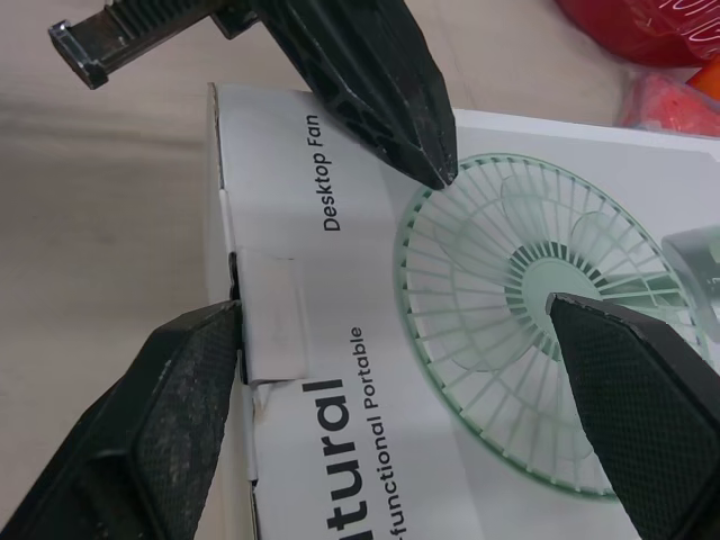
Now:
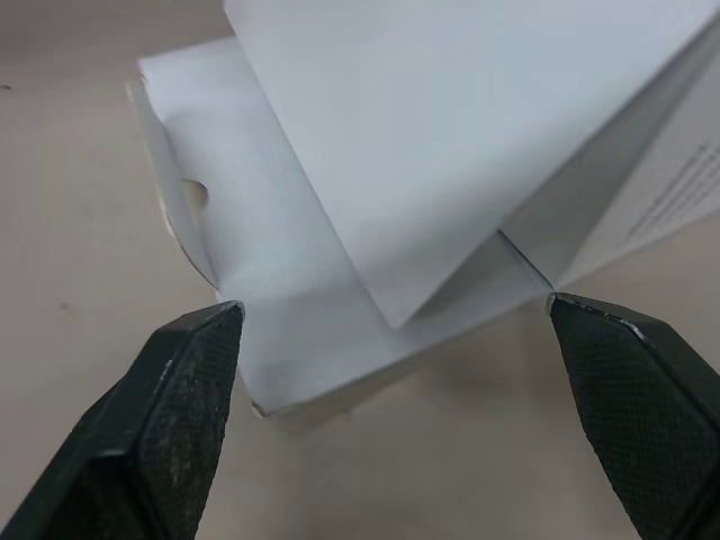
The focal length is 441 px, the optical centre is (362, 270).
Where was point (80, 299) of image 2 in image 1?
out of view
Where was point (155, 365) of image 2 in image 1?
on the gripper
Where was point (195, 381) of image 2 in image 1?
on the gripper
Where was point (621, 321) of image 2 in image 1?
on the gripper
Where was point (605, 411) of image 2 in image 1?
on the gripper
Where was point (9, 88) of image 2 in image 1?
out of view
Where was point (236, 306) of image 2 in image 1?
on the gripper
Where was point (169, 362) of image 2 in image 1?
on the gripper
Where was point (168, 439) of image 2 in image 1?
on the gripper
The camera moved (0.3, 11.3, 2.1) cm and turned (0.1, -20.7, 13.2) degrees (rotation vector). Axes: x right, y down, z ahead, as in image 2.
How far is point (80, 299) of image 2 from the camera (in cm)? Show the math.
Match in image 1: out of view, so can't triangulate
Depth ≈ 14.1 cm
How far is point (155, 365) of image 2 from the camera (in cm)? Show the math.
Match in image 1: it moves with the camera, so can't triangulate
Depth ≈ 6.5 cm
